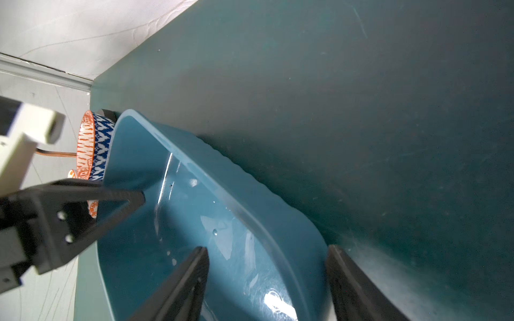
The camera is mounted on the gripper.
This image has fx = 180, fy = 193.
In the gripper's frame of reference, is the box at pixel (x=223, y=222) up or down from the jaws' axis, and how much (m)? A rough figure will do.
Down 0.04 meters.
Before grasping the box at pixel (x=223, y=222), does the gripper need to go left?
Yes.
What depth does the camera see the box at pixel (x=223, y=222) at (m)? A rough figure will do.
Roughly 0.18 meters.
